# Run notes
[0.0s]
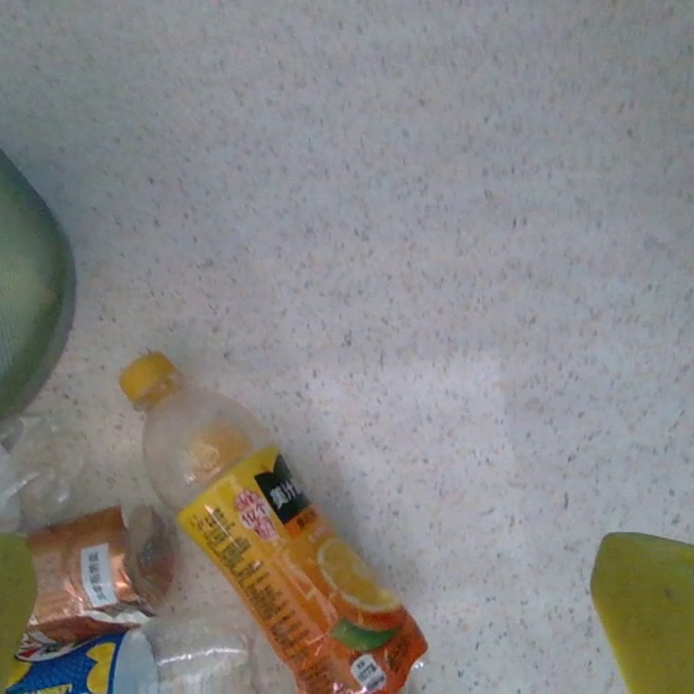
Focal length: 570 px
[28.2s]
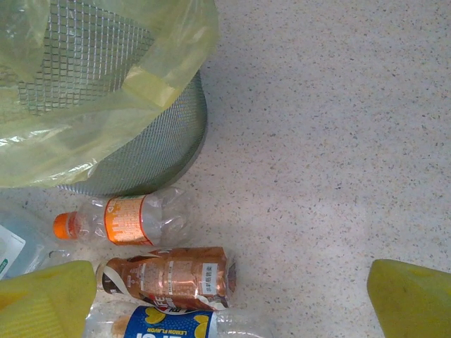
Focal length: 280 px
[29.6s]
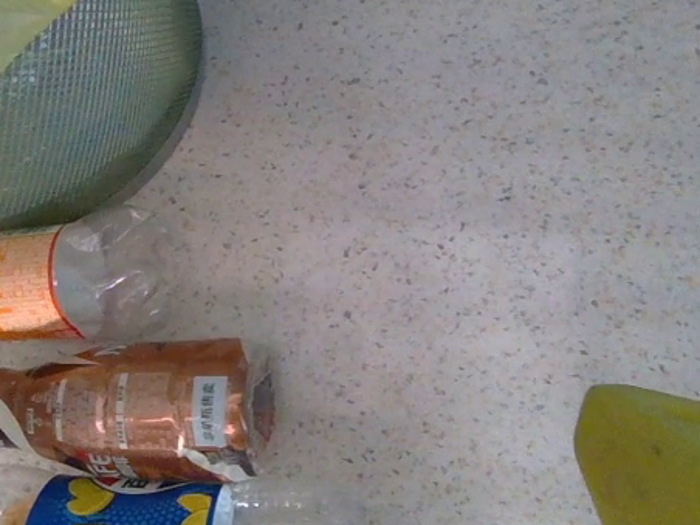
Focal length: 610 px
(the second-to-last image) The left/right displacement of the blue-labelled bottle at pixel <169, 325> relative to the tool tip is 0.054 m left.
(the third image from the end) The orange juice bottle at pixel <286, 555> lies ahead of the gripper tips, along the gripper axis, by 0.124 m.
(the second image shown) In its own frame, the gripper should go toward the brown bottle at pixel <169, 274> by 0.056 m left and 0.129 m down.
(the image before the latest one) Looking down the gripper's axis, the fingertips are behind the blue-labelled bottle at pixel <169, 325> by 0.093 m.
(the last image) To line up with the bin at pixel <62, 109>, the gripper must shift left.
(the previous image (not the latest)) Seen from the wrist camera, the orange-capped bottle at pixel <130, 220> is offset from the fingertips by 0.099 m left.
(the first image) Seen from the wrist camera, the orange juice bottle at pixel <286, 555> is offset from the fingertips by 0.009 m left.
